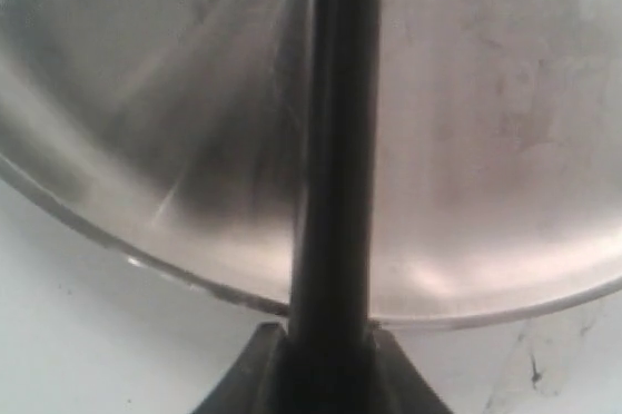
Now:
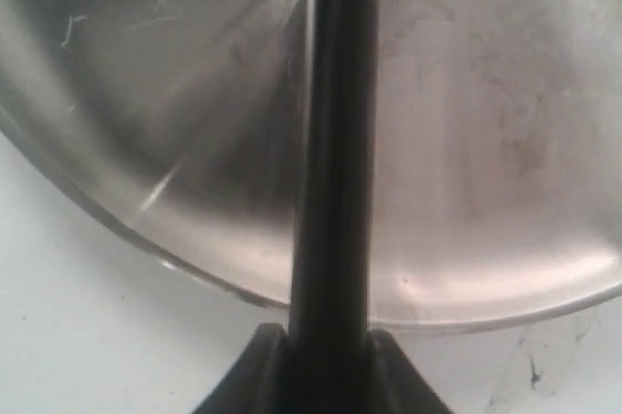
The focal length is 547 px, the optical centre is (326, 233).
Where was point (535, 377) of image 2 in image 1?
[536, 376]
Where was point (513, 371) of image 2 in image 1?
[513, 369]
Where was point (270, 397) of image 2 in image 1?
on the gripper
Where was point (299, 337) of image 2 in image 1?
on the gripper
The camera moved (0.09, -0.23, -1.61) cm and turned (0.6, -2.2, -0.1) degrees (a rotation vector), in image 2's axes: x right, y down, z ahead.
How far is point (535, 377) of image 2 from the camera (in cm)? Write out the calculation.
Same point in image 1: (536, 376)
Lens distortion: small
Without the rotation = (536, 376) rotated by (-0.6, 2.2, 0.1) degrees = (561, 385)
Disparity in x = 561 - 535 = 26 px
Pixels from centre = 561 - 326 = 235 px
Depth = (focal length · move right - pixels from centre · move ahead) / disparity = (547 · 0.09 - 235 · (-1.61)) / 26 = (49.23 - (-378.35)) / 26 = 427.58 / 26 = 16.4 cm
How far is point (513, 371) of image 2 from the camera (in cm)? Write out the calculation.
Same point in image 1: (513, 369)
Lens distortion: small
Without the rotation = (513, 369) rotated by (-0.6, 2.2, 0.1) degrees = (537, 377)
Disparity in x = 537 - 513 = 24 px
Pixels from centre = 537 - 326 = 211 px
Depth = (focal length · move right - pixels from centre · move ahead) / disparity = (547 · 0.09 - 211 · (-1.61)) / 24 = (49.23 - (-339.71)) / 24 = 388.94 / 24 = 16.2 cm
